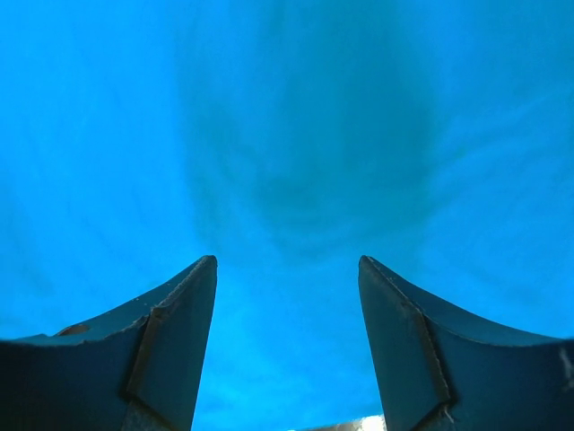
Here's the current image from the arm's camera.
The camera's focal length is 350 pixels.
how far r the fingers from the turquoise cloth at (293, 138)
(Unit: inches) Roughly 2.6 inches
